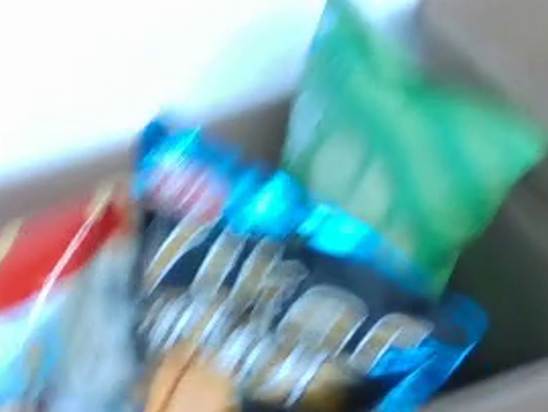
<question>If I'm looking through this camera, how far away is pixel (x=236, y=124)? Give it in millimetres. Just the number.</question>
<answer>487</answer>
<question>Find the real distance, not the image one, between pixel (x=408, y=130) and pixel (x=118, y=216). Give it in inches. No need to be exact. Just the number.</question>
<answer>4</answer>
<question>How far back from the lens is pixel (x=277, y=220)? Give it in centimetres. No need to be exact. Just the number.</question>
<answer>42</answer>
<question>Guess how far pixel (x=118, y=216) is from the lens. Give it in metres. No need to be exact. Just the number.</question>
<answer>0.44</answer>
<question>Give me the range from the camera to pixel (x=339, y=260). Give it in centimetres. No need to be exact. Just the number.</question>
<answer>41</answer>
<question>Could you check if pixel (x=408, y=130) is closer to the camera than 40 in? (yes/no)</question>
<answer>Yes.</answer>
